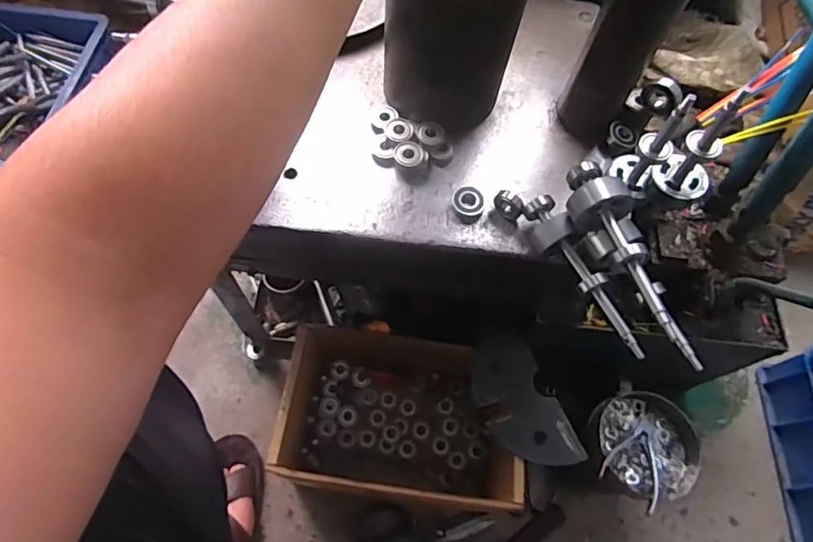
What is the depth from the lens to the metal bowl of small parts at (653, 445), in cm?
67.3
